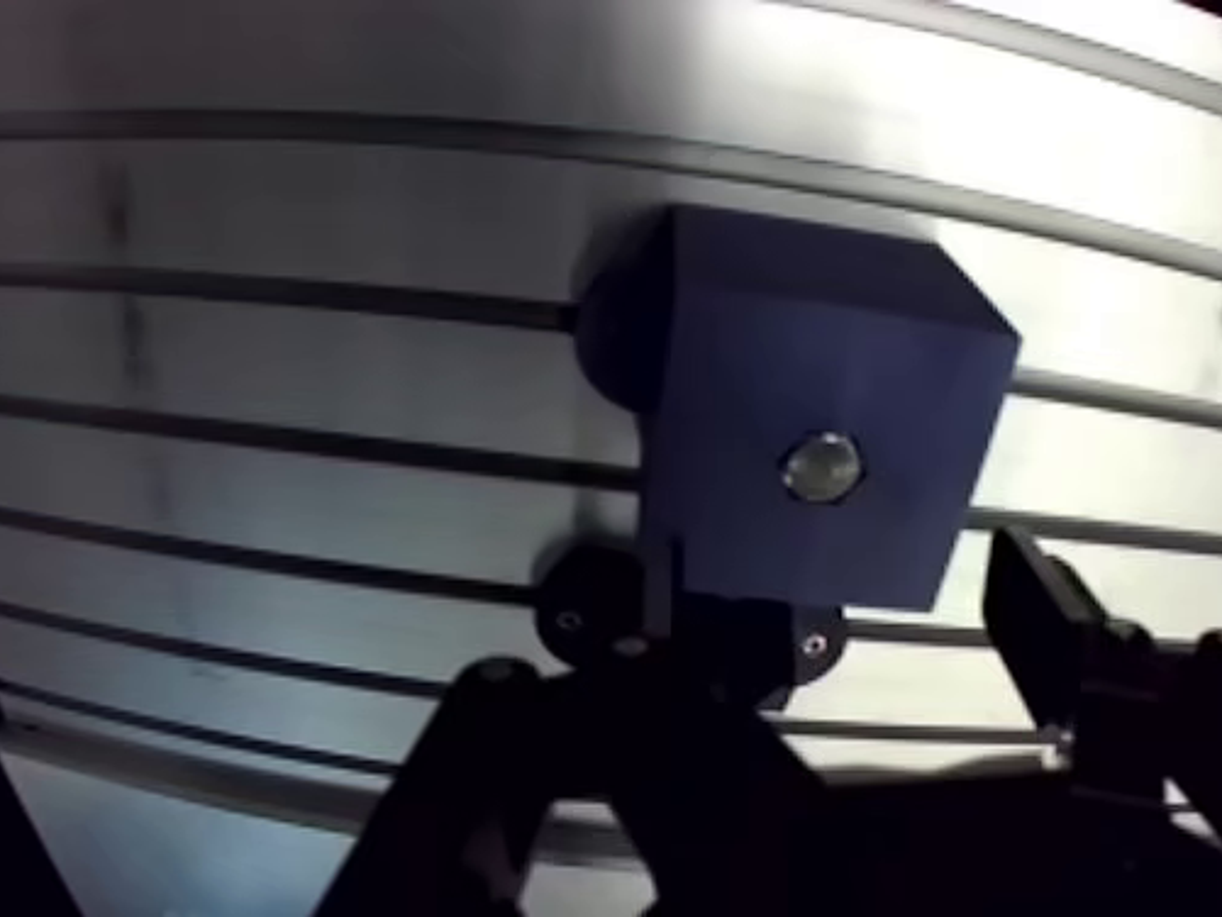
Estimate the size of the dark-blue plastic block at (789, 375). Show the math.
Real size ≈ 9.4 cm
Endpoints: (752, 598), (814, 225)
Size in the image = √((814 - 752)² + (598 - 225)²) = 378 px
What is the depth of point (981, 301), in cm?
20.4
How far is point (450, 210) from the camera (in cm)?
24.4
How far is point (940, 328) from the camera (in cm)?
18.7
